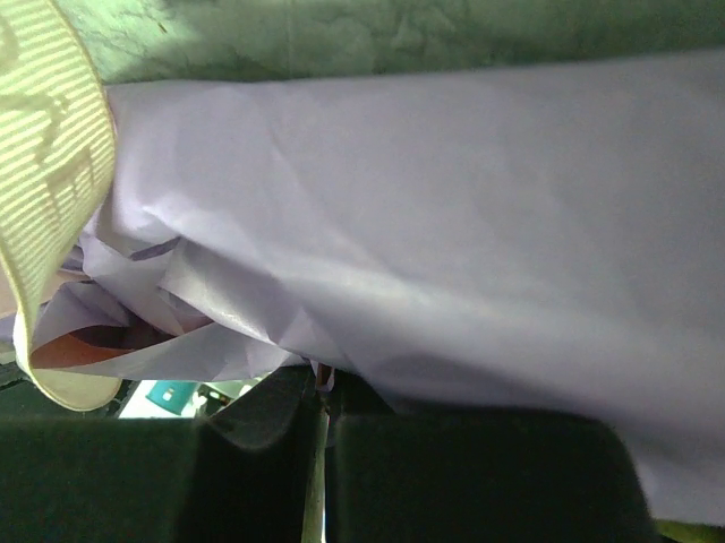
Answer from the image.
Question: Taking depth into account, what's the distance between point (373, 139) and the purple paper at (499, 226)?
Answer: 25 millimetres

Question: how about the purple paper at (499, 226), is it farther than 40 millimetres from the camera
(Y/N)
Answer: Y

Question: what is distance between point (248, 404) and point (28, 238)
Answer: 55 millimetres

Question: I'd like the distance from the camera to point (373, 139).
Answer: 79 millimetres

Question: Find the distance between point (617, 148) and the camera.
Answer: 65 millimetres

